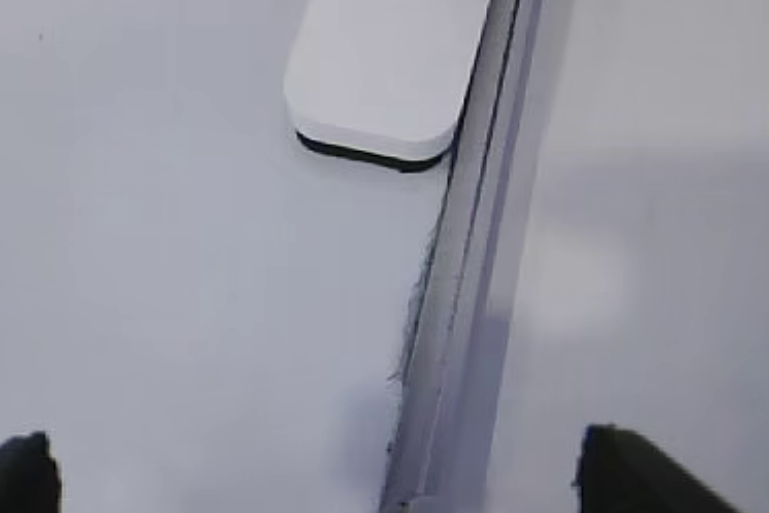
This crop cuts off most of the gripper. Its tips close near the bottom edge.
(1) whats the distance gripper tips -> the white eraser
Measure in inches. Tell me briefly.
Solution: approx 9.8 inches
